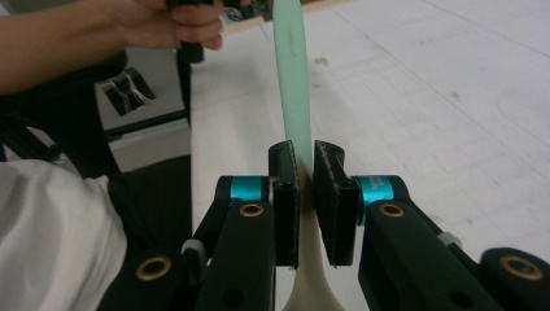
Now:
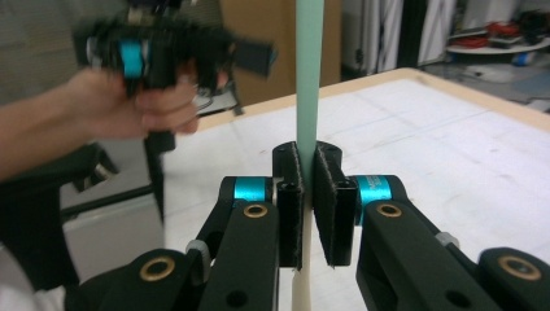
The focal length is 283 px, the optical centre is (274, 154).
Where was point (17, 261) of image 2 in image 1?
[68, 155]
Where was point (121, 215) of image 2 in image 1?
[159, 137]
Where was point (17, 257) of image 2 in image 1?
[68, 151]
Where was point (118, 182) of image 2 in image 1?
[155, 107]
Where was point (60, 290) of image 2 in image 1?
[104, 178]
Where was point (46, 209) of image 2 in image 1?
[85, 107]
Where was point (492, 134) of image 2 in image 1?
out of view
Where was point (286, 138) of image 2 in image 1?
[320, 39]
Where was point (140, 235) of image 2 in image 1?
[178, 155]
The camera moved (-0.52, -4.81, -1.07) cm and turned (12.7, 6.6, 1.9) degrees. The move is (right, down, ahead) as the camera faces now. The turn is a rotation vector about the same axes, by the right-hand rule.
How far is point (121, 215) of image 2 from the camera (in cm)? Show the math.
Match in image 1: (159, 137)
Lens distortion: small
Corrected for the turn = (159, 137) rotated by (-12.7, -6.6, -1.9) degrees = (118, 206)
Parallax in y = 206 - 215 = -9 px, too small to triangulate
Depth by eye ≈ 126.5 cm
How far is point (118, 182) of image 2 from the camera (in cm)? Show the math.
Match in image 1: (155, 107)
Lens distortion: small
Corrected for the turn = (155, 107) rotated by (-12.7, -6.6, -1.9) degrees = (115, 174)
Parallax in y = 174 - 182 = -8 px, too small to triangulate
Depth by eye ≈ 148.9 cm
